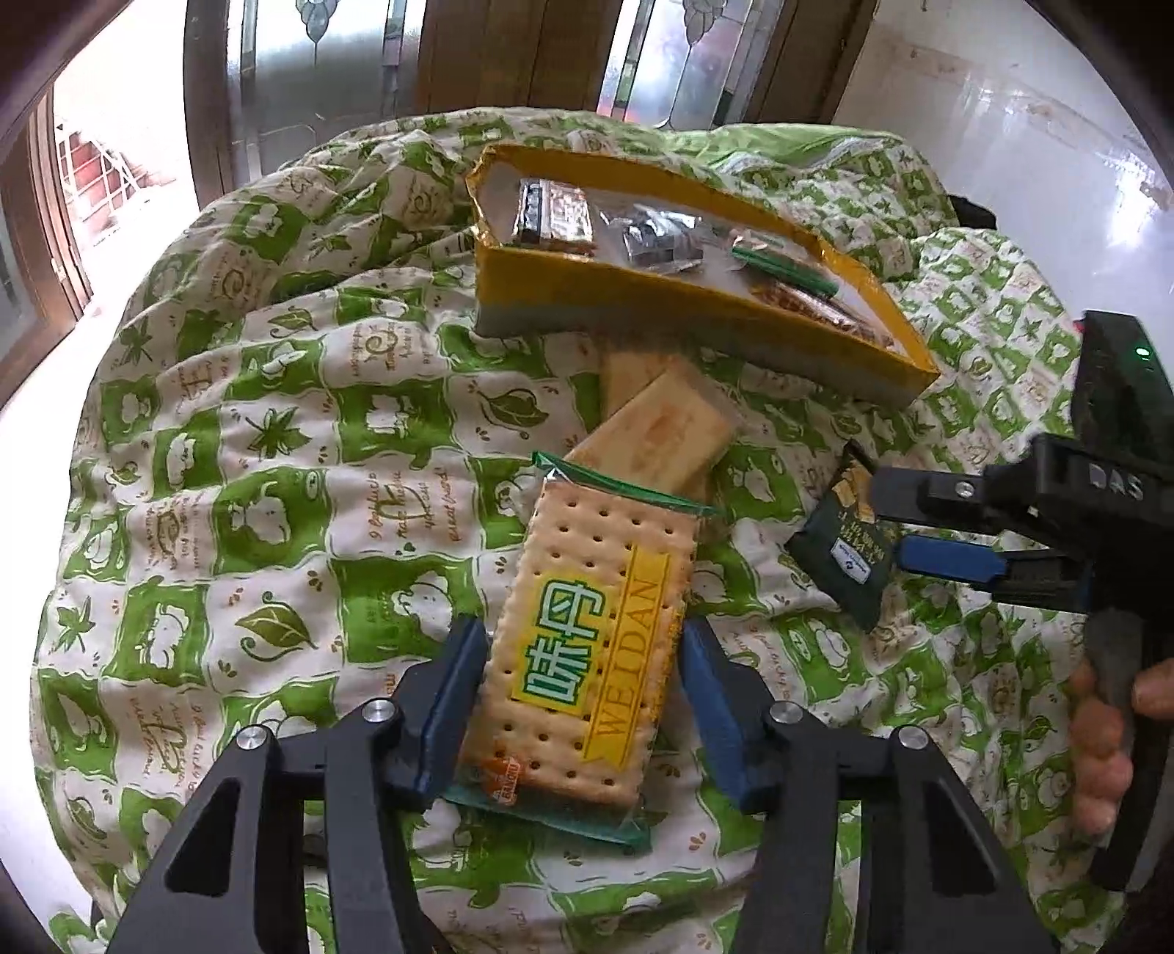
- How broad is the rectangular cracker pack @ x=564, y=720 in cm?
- 4.7 cm.
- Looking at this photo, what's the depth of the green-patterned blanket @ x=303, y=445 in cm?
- 13.8 cm.
